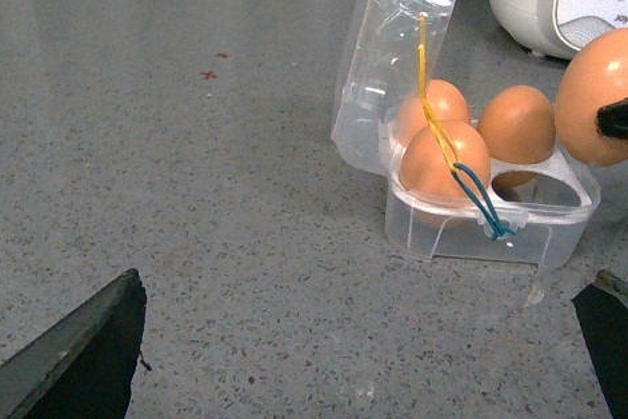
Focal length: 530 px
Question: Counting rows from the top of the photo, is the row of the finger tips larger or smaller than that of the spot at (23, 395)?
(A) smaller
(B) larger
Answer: (A) smaller

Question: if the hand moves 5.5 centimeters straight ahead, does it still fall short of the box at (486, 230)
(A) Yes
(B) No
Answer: (A) Yes

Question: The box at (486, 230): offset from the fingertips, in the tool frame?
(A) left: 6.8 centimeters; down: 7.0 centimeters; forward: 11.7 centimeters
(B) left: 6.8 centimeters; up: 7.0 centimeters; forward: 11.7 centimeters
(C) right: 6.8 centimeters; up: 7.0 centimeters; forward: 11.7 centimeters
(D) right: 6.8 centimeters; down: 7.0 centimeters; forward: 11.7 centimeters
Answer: (D) right: 6.8 centimeters; down: 7.0 centimeters; forward: 11.7 centimeters

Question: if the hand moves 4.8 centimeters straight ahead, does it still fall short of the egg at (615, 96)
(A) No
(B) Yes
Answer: (B) Yes

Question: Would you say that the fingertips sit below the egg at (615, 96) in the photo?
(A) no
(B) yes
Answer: (B) yes

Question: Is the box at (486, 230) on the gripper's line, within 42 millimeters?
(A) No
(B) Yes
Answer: (A) No

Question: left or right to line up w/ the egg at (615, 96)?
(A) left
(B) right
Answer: (B) right

